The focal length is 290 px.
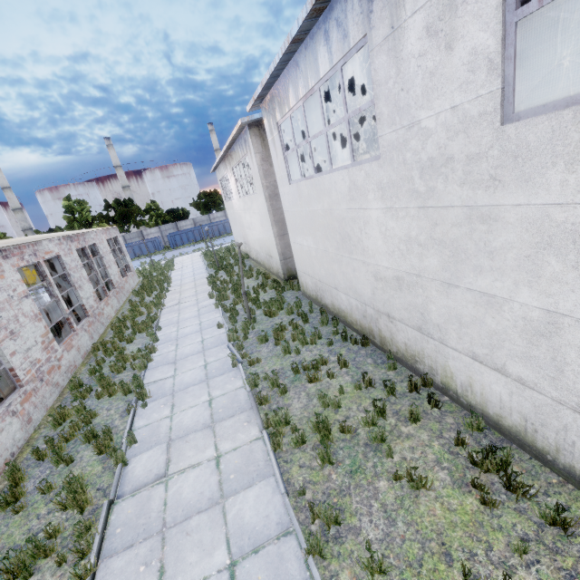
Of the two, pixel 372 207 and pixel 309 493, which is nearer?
pixel 309 493

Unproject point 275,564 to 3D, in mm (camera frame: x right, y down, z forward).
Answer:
(-195, 3800, 4020)

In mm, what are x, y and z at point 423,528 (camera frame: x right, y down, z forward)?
(1856, 3316, 4027)

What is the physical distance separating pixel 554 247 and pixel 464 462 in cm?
359

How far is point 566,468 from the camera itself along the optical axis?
13.5 ft

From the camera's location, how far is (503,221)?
389 centimetres

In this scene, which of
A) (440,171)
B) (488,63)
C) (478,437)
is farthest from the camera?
(478,437)

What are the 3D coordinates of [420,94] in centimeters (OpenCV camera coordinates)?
(201, -302, 449)

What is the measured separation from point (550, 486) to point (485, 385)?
1493 mm

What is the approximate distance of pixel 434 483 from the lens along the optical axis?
179 inches

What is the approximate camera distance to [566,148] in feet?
10.00

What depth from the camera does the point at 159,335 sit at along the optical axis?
1288cm

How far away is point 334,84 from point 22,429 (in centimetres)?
1541

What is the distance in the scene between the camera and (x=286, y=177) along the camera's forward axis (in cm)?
1088

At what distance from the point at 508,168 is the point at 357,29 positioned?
393 centimetres

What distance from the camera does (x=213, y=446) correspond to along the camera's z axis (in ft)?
20.5

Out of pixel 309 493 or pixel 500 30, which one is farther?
pixel 309 493

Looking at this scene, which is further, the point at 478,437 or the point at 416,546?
the point at 478,437

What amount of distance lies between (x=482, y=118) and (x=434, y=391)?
517 cm

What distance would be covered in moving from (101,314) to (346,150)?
14865mm

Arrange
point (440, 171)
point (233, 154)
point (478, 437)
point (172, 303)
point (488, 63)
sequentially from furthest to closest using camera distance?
1. point (233, 154)
2. point (172, 303)
3. point (478, 437)
4. point (440, 171)
5. point (488, 63)

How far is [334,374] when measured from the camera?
762 cm

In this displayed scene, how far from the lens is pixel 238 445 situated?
611 cm
